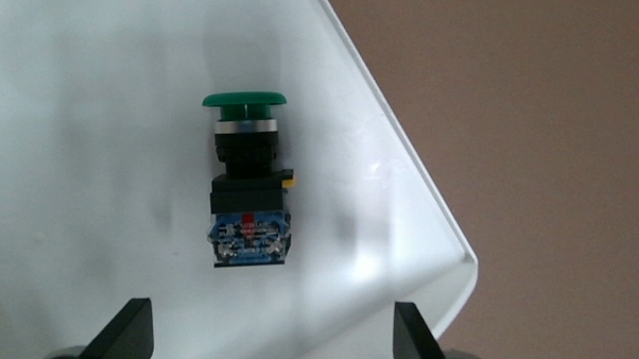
Q: How far should I advance the hand so its fingertips are level with the green cap at <239, 106>? (Unit: cm) Digits only.
A: 3.4
Q: Which way should you move, and how far in each direction, so you point directly at the green cap at <239, 106>? (Unit: cm)
A: 1.8 to the left, then 8.2 up
